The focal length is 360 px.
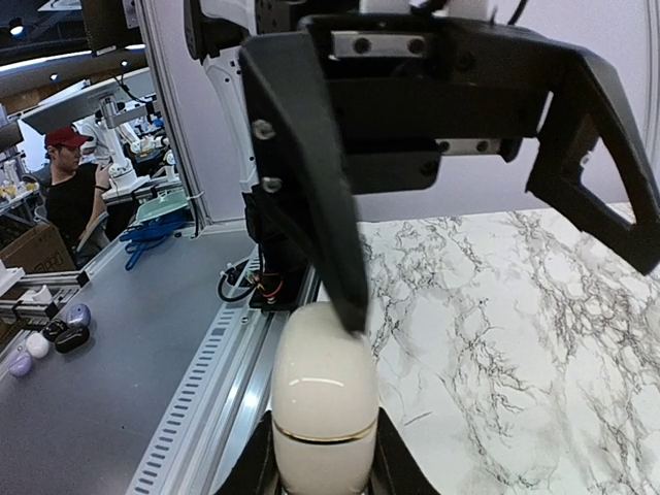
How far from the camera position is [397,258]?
53.8 centimetres

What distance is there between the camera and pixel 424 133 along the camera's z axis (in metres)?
0.132

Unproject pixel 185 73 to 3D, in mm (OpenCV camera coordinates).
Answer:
(-272, -343, 622)

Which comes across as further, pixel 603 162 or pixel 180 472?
pixel 603 162

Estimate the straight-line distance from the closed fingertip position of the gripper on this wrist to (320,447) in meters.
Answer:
0.039

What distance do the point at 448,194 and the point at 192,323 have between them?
0.520 meters

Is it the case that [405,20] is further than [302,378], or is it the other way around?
[405,20]

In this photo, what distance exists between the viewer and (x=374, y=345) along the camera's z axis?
38.7 cm

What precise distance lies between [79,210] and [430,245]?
1.632 m

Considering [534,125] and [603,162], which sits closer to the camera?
[534,125]

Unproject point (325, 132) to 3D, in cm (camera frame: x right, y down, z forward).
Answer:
(0.1, -2.4, 7.5)

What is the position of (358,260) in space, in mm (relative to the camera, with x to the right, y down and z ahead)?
(7, 3, 66)

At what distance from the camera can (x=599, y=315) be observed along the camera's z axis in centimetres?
33.8

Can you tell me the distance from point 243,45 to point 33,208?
3.264 m

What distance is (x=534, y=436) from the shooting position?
9.54 inches

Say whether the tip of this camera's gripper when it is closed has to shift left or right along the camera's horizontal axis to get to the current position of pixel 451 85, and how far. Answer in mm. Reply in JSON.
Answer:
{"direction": "right", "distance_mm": 48}

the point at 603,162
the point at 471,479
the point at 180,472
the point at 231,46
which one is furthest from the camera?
the point at 603,162

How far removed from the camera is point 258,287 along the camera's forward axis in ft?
1.638

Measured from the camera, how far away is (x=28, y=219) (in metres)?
2.252

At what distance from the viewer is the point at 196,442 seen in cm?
30.2

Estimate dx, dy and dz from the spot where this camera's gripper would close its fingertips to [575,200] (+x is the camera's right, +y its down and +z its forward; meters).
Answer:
(0.098, -0.069, 0.020)

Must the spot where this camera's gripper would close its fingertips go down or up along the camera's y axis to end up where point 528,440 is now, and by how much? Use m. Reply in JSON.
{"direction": "down", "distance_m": 0.119}

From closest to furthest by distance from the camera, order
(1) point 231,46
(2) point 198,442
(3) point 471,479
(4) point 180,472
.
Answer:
(3) point 471,479 < (4) point 180,472 < (2) point 198,442 < (1) point 231,46

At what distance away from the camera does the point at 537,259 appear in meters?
0.463

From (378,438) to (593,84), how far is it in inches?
5.21

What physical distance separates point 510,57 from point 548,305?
37.8 centimetres

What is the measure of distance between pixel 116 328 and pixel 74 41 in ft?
18.296
